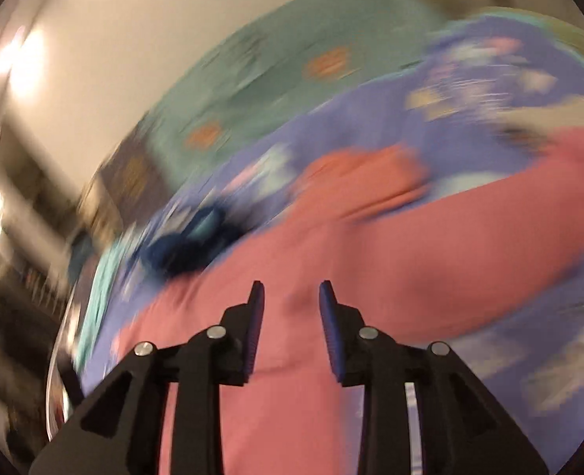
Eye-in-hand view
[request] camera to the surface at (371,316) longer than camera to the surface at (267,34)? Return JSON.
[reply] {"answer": false}
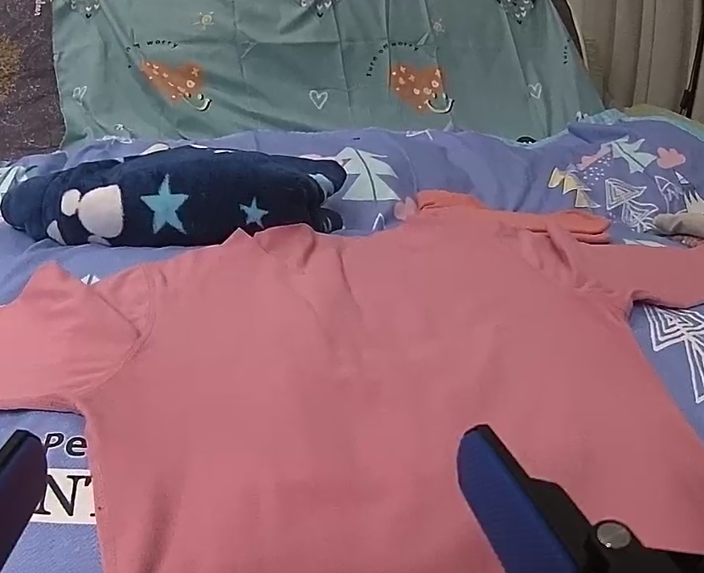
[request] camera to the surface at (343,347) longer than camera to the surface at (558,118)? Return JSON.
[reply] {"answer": false}
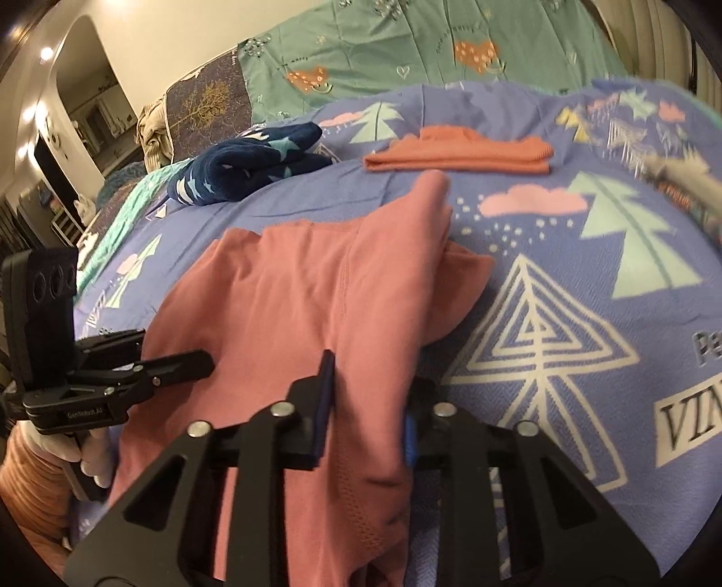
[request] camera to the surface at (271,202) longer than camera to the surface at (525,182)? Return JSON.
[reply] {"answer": true}
